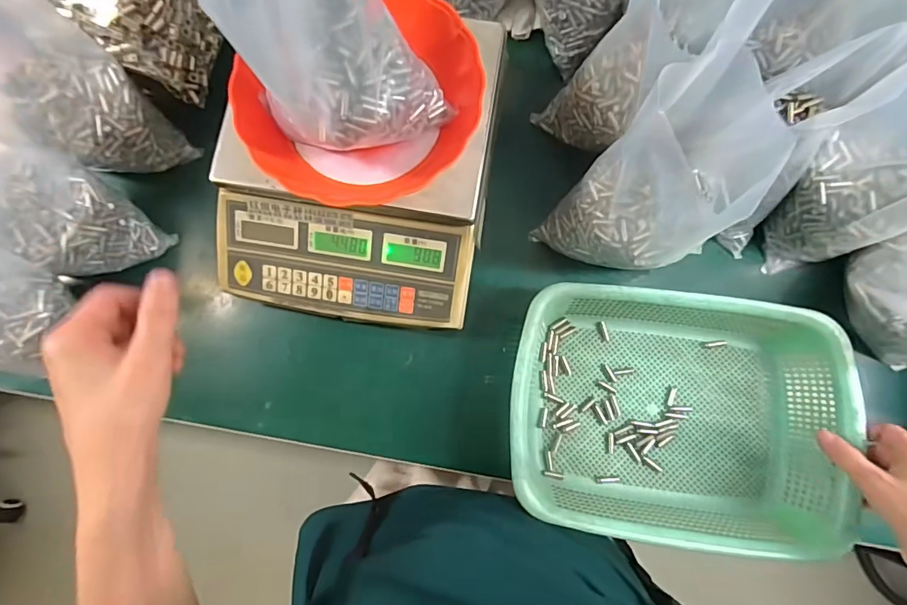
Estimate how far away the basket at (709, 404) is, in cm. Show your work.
Endpoints: (510, 422), (867, 422)
True size ≈ 34.5 cm
Size in the image = 867 - 510 = 357 px
Focal length ≈ 480 px
Distance from the camera = focal length * true size / size in the image = 480 * 34.5 / 357 = 46.4 cm
